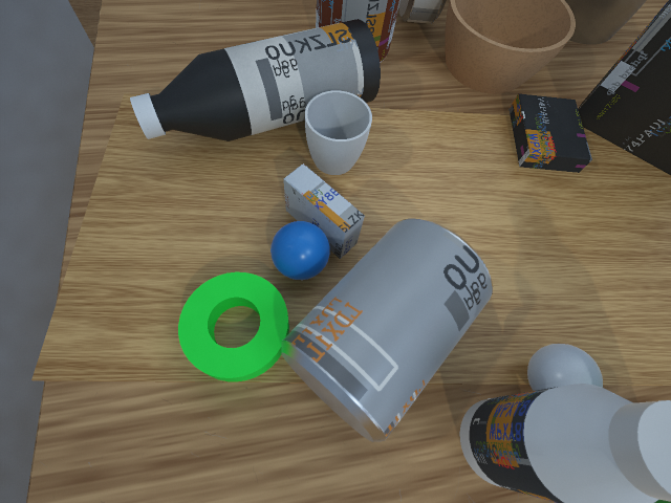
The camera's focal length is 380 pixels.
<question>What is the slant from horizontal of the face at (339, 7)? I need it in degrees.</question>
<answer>90</answer>
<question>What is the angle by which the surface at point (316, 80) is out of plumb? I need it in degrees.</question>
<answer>35</answer>
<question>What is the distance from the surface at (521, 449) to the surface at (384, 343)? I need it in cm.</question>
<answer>7.5</answer>
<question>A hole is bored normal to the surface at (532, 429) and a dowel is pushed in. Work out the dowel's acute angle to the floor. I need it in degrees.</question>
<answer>0</answer>
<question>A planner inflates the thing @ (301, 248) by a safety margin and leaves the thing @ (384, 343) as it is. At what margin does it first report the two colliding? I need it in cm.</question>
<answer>2.0</answer>
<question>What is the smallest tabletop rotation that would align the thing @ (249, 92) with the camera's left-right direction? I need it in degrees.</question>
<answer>24</answer>
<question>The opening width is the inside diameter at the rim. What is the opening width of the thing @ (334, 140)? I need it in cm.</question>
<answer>4.5</answer>
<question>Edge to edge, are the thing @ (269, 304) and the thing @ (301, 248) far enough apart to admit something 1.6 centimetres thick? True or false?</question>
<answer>False.</answer>
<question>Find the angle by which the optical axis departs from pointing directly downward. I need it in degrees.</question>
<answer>25</answer>
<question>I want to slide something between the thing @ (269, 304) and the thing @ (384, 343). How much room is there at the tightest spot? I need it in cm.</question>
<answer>0.6</answer>
